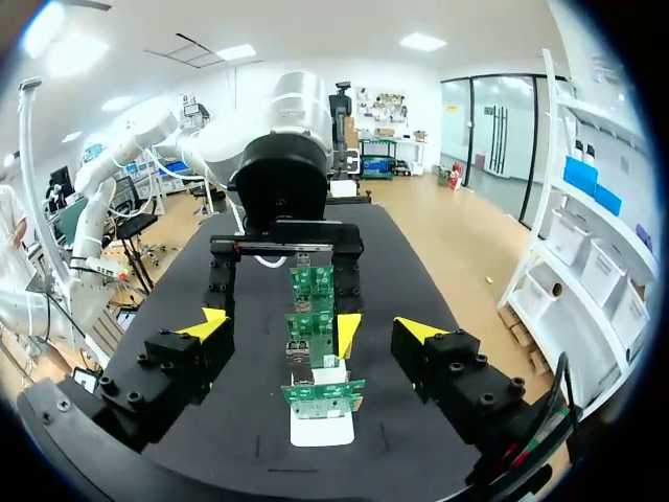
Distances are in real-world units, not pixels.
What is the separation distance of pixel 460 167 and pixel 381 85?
80.88 inches

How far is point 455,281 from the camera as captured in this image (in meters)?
1.450

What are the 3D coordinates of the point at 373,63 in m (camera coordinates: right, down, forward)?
(0.931, -3.172, 2.831)

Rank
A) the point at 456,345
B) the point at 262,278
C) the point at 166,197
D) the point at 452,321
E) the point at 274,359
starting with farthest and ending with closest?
the point at 166,197 > the point at 262,278 > the point at 452,321 > the point at 274,359 > the point at 456,345

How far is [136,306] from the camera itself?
2.728 ft

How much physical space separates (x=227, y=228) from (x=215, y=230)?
0.141 feet

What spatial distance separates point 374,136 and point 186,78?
3.738m

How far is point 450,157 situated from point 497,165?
117.2 cm

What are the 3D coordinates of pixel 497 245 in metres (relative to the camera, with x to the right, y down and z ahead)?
(1.886, 0.016, 1.808)

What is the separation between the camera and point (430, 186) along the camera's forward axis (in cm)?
339.6

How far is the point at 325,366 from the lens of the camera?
26.1 centimetres

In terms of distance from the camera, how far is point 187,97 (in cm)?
286.8

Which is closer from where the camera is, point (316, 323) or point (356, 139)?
point (316, 323)

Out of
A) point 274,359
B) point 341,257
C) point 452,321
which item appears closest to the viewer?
point 341,257

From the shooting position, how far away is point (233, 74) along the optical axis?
2.779 meters

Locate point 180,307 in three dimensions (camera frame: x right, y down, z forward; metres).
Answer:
(-0.303, 0.139, 0.393)

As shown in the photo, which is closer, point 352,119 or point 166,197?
point 352,119

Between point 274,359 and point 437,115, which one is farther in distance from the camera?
point 437,115

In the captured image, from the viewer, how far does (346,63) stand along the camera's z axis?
9.248ft

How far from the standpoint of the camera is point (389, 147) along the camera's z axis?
140.86 inches

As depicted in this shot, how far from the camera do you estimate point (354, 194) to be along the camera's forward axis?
239.0cm

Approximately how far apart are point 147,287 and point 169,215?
1999 mm

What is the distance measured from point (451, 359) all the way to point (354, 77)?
4151 millimetres
